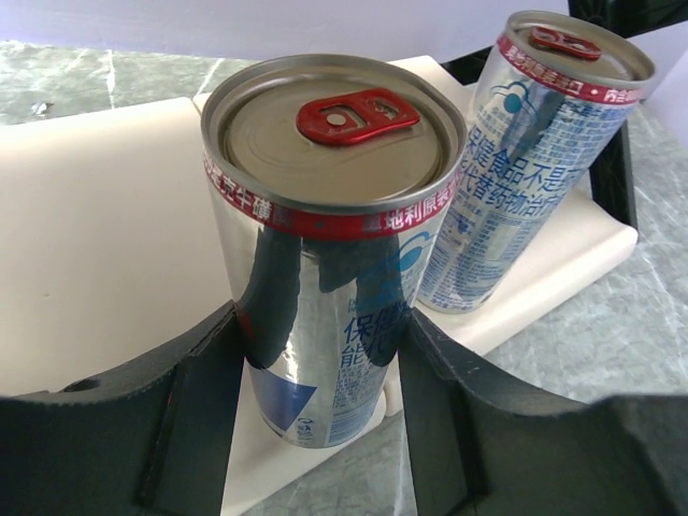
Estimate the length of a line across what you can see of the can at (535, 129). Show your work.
Actual span ~ 14.3 cm
Edge pixels: (435, 310), (593, 25)
Apparent span = sqrt((593 - 435)**2 + (310 - 25)**2) = 326 px
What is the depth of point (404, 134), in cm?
8.4
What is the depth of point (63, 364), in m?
0.176
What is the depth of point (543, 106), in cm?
13.9
